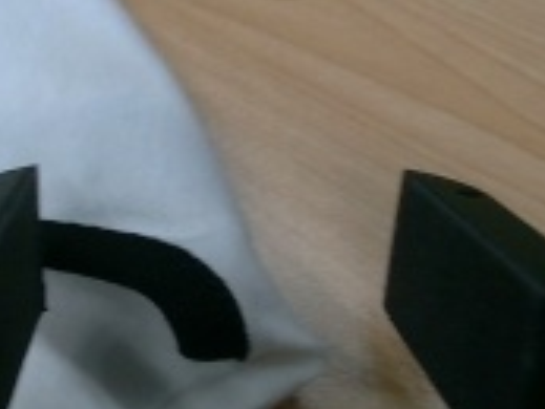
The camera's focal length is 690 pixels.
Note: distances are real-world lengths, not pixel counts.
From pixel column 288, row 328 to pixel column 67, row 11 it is 7.8 centimetres.
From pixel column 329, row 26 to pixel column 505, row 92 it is 3.9 centimetres.
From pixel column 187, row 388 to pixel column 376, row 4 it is 9.9 centimetres.
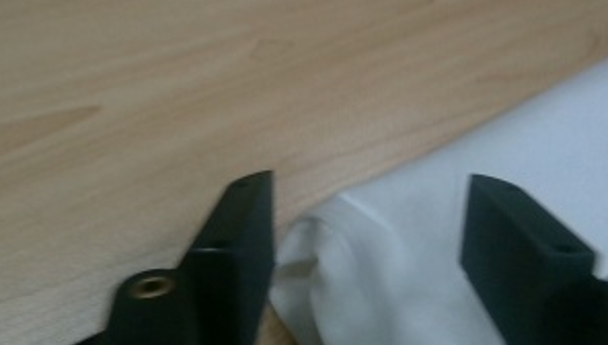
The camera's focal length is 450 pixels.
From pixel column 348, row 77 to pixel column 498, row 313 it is 13.1 centimetres.
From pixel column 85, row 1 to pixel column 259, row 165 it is 11.3 centimetres.
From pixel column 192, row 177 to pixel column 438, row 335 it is 9.4 centimetres.
